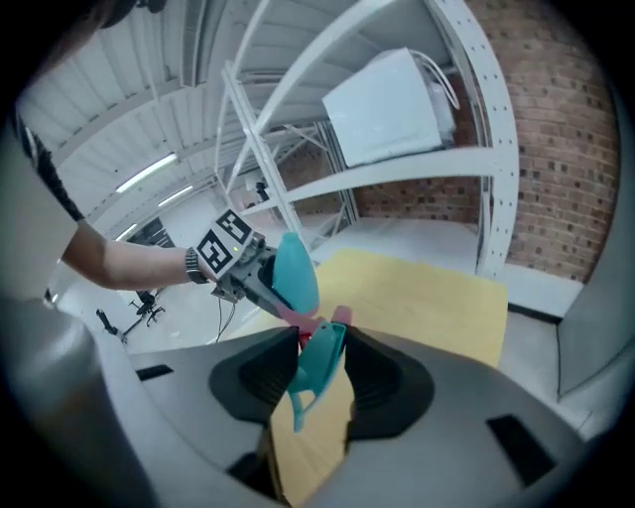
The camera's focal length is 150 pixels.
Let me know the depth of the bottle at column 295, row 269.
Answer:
0.21 m
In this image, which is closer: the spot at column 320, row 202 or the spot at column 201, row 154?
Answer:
the spot at column 320, row 202
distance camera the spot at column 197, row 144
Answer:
2.35 m
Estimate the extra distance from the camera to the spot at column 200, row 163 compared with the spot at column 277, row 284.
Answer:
3.19 m
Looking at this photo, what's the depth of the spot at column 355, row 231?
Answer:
1.11 m
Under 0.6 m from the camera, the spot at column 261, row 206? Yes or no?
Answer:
no
